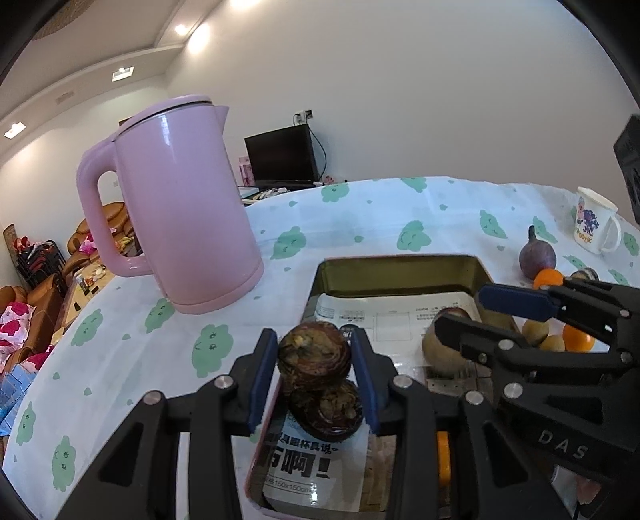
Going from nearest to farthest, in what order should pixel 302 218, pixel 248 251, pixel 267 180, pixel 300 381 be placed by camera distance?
pixel 300 381, pixel 248 251, pixel 302 218, pixel 267 180

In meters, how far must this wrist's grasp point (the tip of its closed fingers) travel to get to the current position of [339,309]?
0.097

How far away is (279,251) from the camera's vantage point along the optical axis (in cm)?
33.8

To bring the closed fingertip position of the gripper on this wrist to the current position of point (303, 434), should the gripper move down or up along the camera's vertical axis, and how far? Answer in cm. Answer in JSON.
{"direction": "down", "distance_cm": 6.4}

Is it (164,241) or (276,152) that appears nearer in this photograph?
(164,241)

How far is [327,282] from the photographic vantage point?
0.762 feet

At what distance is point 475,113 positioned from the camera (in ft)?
2.742

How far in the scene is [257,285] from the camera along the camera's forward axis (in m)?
0.285

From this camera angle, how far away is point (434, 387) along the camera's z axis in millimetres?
142

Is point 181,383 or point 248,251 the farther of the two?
point 248,251

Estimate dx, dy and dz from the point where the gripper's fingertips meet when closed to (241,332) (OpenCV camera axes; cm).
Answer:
(-6.8, 2.1, 8.8)

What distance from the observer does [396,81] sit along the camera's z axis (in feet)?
3.312

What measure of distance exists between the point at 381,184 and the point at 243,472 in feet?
1.282

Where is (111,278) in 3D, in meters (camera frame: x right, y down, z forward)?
(-1.309, 0.028, 1.178)

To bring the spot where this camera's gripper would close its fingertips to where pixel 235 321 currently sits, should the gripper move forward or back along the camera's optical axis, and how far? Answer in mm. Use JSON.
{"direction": "forward", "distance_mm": 104}

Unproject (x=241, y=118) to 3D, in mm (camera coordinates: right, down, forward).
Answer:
(-707, -1529, 1977)

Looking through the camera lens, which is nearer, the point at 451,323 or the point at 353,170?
the point at 451,323

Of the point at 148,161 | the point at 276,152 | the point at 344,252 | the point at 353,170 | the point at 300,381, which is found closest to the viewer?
the point at 300,381

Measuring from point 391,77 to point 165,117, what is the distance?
142.2 cm

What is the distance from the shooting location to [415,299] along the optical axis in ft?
0.712

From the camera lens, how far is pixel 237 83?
175.4 cm

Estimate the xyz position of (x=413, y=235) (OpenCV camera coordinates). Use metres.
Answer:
(0.139, -0.054, 0.317)

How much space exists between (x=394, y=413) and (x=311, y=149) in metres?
1.742

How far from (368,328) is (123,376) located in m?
0.250

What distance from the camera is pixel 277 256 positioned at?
33.1 cm

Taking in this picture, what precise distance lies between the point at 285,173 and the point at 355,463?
6.372 ft

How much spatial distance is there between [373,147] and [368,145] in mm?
36
